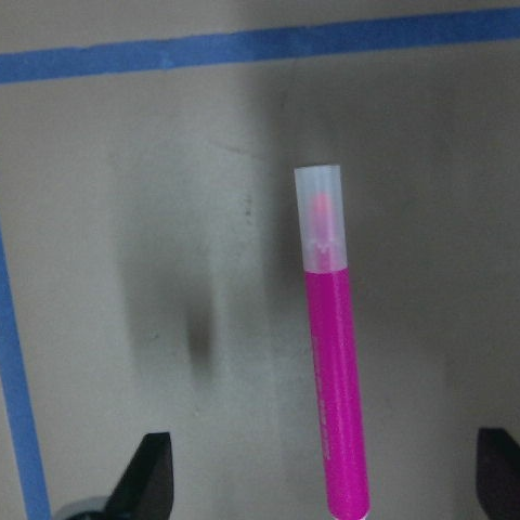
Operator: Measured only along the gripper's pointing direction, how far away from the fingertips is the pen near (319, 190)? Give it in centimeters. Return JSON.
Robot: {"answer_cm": 2.3}
